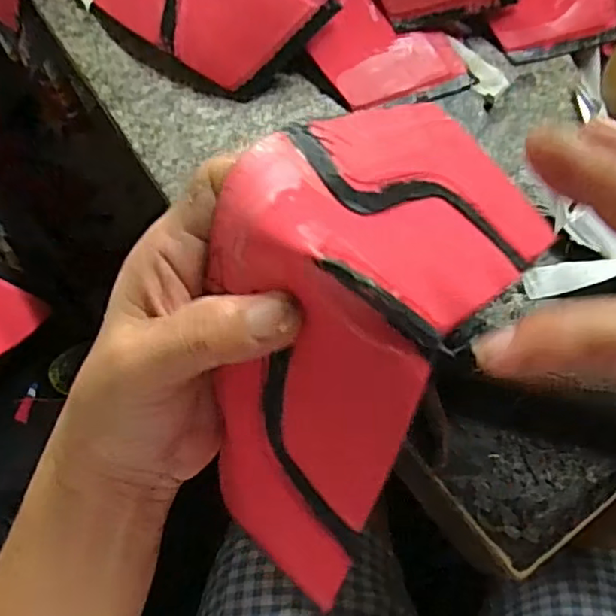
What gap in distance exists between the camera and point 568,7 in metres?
0.397

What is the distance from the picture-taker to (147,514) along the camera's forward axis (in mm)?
234

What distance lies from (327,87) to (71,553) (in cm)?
29.9

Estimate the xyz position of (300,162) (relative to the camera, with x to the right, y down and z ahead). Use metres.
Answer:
(-0.002, -0.043, 0.189)

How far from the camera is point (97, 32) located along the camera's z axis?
40.0 cm

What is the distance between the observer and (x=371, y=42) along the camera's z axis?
0.385m

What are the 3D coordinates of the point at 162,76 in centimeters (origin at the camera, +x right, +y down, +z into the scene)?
(-9.0, -14.1, 39.0)

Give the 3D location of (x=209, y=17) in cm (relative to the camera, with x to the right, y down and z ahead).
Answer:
(-5.7, -16.7, 37.1)

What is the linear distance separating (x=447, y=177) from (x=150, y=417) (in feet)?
0.438

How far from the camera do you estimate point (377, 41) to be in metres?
0.386

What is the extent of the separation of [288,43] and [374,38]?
54 millimetres

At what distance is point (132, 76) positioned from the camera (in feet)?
1.278

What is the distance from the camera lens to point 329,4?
0.370 meters

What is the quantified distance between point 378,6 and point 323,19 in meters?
0.039

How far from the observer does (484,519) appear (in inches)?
12.26

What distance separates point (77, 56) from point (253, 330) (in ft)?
0.983

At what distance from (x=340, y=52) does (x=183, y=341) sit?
26.8cm

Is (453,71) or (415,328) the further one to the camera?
(453,71)

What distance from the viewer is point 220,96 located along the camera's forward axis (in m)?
0.385
